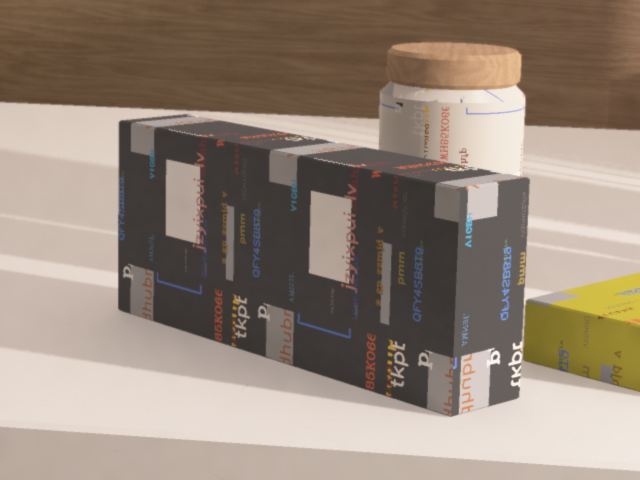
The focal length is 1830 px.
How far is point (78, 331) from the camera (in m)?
0.778
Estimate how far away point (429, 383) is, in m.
0.676
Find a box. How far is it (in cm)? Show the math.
Position in the image: (327, 257)
Edge pixels: (298, 367), (340, 143)
Apparent span = √((340 - 298)² + (367 - 143)²) = 228 px
True span ≈ 9.1 cm
Depth = focal length × true span / apparent span = 1830 × 9.1 / 228 = 73.0 cm
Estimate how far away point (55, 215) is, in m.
1.025
